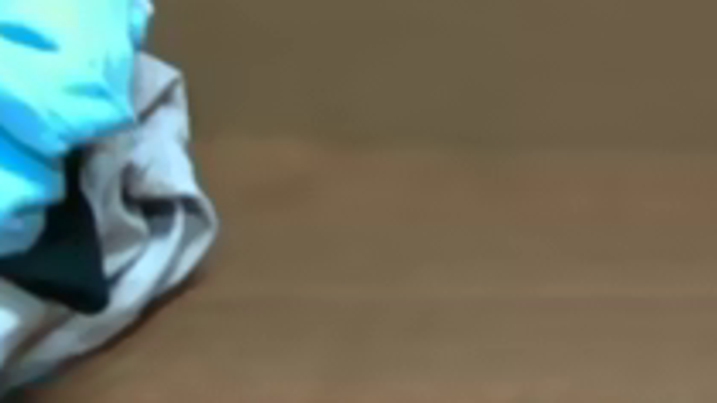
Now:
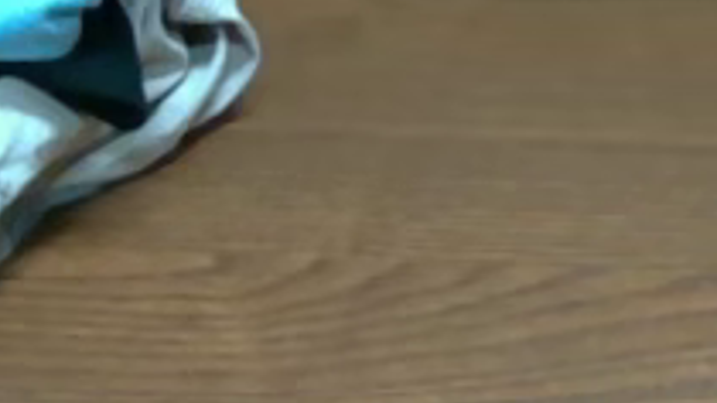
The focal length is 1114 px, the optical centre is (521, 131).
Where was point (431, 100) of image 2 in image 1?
[383, 260]
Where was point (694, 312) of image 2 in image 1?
out of view
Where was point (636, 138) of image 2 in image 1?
[580, 293]
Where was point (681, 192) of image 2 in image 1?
[623, 349]
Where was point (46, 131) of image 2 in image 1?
[9, 320]
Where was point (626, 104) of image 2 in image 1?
[570, 257]
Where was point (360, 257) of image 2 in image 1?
out of view
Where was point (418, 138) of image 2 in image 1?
[370, 300]
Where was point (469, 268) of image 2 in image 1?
out of view
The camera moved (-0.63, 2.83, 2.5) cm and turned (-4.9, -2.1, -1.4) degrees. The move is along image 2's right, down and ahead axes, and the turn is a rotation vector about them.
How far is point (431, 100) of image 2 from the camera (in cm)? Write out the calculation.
Match in image 1: (383, 260)
Lens distortion: small
With the camera's turn undone = (383, 260) rotated by (4.9, 2.1, 1.4) degrees = (423, 161)
Disparity in y = 161 − 100 = 61 px
Pixels from centre = 161 − 131 = 30 px
Depth = (focal length × move down − pixels from centre × move ahead) / disparity = (1114 × 2.83 − 30 × 2.5) / 61 = (3152.62 − 75) / 61 = 3077.62 / 61 = 50.5 cm
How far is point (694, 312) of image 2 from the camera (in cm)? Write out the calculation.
Match in image 1: out of view, so can't triangulate
Depth ≈ 38.8 cm
